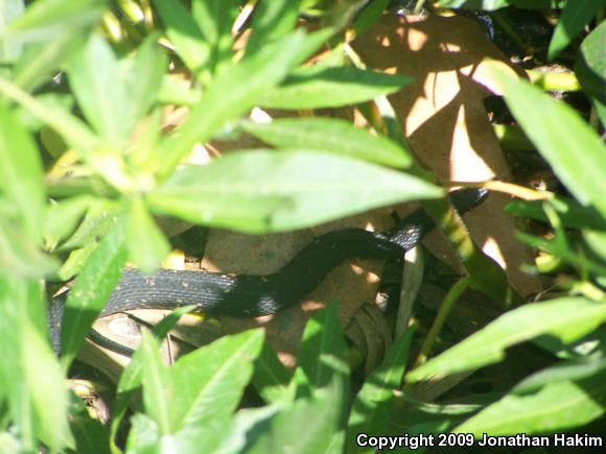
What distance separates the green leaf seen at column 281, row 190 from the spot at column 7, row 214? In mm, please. 126 mm.
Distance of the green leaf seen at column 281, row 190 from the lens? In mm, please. 531 mm.
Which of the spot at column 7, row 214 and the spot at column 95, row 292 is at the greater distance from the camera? The spot at column 95, row 292.
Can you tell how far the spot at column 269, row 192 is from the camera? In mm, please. 530 mm.
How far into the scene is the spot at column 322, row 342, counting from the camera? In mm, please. 749 mm.
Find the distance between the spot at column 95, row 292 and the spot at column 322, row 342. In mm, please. 150 mm.
